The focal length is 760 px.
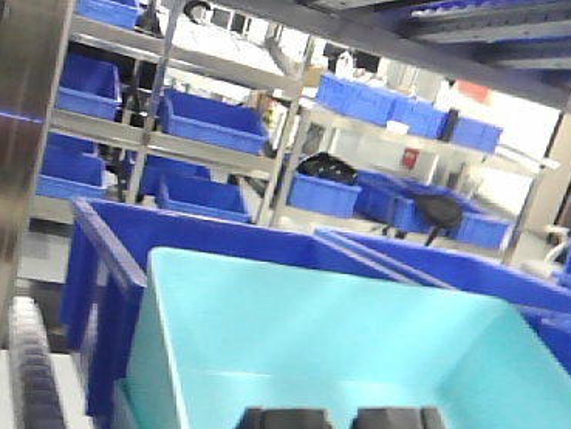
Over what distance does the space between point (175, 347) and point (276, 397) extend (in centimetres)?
8.8

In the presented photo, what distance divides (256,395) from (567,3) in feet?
1.868

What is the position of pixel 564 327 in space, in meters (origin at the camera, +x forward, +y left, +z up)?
(0.718, -0.267, -0.108)

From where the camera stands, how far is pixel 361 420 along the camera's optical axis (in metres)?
0.108

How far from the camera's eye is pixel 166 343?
0.418 metres

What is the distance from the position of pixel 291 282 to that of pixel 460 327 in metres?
0.151

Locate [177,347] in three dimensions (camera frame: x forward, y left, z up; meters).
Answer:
(0.579, 0.081, -0.101)

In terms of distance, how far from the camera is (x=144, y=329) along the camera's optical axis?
1.592 feet

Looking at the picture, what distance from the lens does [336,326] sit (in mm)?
625

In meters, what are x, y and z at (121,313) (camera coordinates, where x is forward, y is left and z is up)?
(0.580, 0.123, -0.075)

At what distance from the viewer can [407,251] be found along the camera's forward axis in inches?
39.15

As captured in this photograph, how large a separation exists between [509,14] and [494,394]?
0.538m

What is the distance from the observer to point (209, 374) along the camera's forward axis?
59.6 centimetres

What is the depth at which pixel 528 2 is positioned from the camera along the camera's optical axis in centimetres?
89.8

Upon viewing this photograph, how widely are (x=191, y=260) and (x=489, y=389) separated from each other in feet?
0.862

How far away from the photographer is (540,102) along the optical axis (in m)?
1.381

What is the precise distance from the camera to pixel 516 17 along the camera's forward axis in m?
0.965

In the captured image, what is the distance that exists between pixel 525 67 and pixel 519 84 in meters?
0.047
